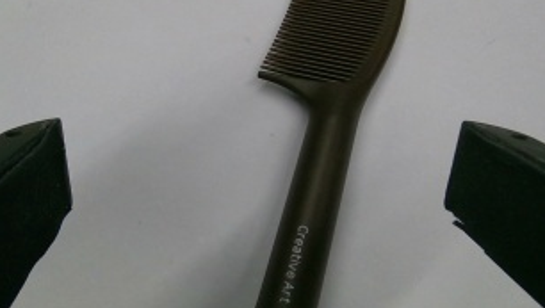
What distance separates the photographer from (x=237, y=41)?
0.178 m

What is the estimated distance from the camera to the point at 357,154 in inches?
6.32

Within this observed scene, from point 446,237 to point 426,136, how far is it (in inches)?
1.60

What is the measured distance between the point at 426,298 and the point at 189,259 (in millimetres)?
84

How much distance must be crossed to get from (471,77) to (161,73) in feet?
0.450

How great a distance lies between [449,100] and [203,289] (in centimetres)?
12.7

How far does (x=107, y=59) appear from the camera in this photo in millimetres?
171

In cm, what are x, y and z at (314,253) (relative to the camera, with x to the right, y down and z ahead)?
(1.3, 3.3, 13.3)

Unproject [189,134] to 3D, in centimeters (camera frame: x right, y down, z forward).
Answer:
(-3.5, -0.8, 15.9)

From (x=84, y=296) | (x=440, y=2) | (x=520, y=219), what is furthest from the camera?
(x=440, y=2)

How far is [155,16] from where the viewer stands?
181 millimetres

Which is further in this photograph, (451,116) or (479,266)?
(451,116)

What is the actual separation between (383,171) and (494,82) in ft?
0.221

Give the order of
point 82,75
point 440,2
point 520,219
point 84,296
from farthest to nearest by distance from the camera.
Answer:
point 440,2
point 82,75
point 84,296
point 520,219

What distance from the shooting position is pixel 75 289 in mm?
135

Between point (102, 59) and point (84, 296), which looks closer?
point (84, 296)

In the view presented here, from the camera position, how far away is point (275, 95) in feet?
0.554

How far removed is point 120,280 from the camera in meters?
0.137

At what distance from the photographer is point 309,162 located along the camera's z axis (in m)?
0.147

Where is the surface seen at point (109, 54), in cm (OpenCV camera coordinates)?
(-7.7, -4.7, 17.2)

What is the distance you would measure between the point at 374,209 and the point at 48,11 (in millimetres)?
179

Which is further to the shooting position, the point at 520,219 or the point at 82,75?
the point at 82,75

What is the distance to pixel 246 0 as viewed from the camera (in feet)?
0.614
